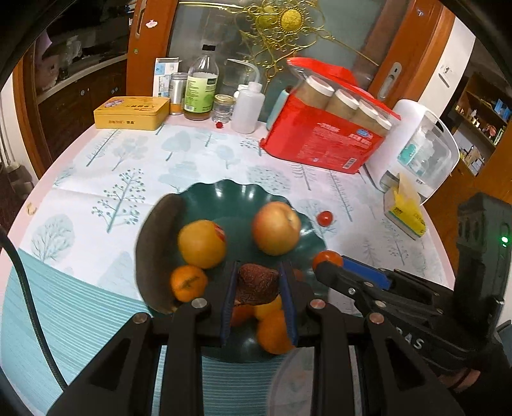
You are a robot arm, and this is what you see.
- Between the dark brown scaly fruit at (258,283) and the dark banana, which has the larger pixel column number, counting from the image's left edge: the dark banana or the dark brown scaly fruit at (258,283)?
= the dark brown scaly fruit
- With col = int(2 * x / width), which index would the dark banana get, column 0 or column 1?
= column 0
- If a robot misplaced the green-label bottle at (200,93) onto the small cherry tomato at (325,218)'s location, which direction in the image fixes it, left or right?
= left
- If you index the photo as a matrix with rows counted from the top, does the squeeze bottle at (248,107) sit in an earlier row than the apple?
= yes
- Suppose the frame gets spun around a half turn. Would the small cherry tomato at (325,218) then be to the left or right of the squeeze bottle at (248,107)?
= left
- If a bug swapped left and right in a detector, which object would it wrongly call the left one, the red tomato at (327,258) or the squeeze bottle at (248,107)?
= the red tomato
